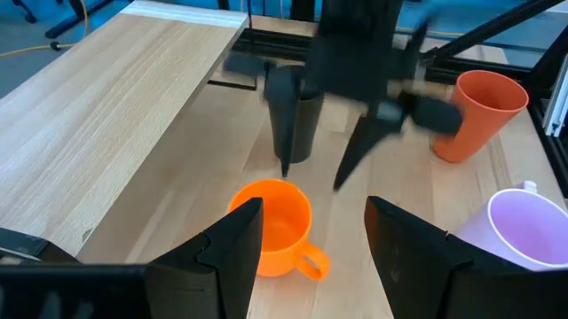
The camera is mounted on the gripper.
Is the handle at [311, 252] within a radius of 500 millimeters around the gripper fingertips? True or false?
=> true
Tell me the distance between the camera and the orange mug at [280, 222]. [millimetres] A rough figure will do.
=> 375 millimeters
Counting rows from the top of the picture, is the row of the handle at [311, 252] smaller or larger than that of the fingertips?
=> larger
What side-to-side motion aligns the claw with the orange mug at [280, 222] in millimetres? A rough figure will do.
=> 18 millimeters left
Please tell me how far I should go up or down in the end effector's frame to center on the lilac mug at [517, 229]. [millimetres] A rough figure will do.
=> 135 millimeters down
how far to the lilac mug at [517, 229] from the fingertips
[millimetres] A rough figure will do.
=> 357 millimeters
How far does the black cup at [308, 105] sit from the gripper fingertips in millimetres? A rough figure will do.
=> 260 millimeters
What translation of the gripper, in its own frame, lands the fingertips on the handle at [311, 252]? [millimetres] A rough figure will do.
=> 15 millimeters right, 138 millimeters down and 157 millimeters forward
